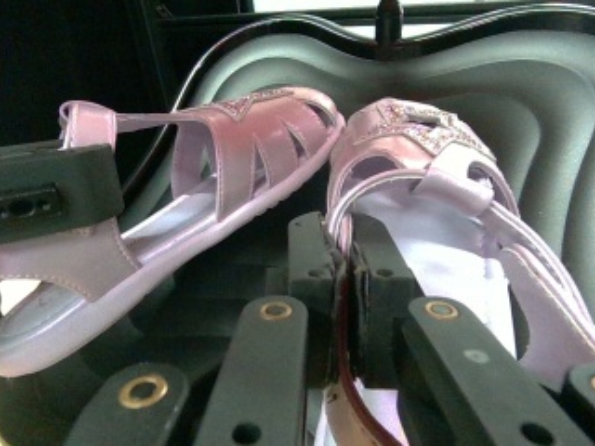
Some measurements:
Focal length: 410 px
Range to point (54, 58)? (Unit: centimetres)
about 105.8 centimetres

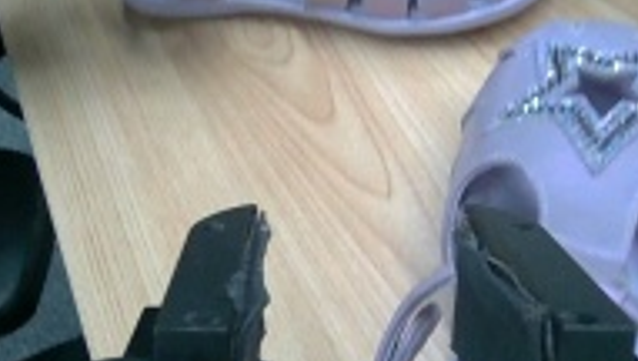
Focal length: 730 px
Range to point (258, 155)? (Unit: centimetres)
about 24.3 centimetres

